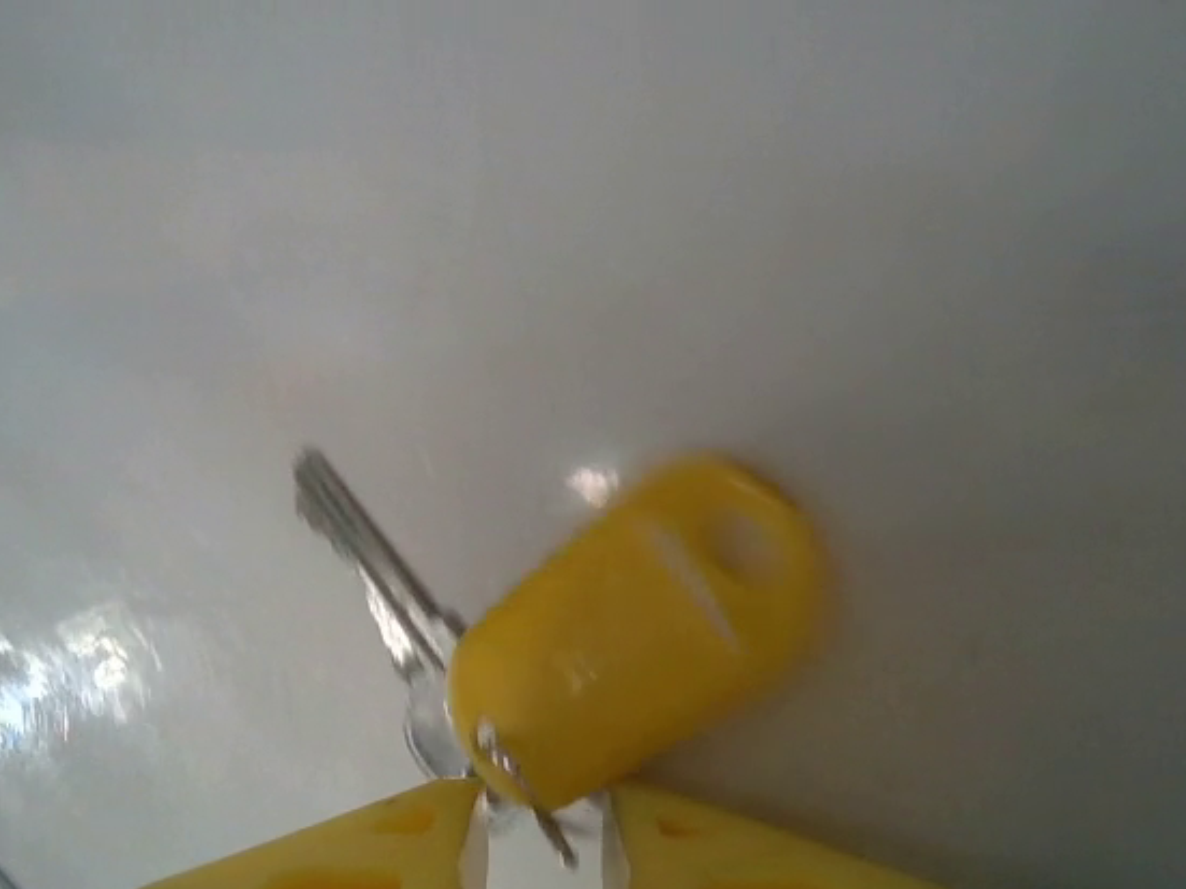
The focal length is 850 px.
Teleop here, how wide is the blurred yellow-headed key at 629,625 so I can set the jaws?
21 mm.

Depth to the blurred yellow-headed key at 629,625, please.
76 mm.

